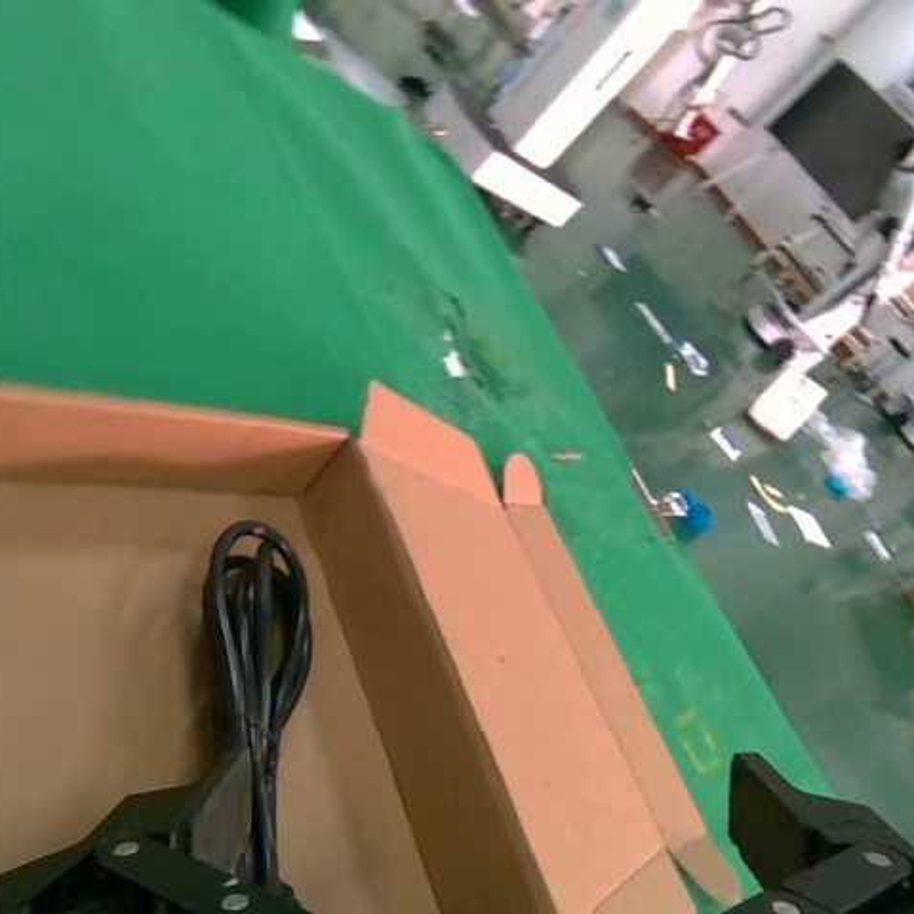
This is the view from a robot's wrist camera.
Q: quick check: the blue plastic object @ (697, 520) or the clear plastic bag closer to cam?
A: the blue plastic object
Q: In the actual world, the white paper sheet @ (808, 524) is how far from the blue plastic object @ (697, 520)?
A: 50.1 inches
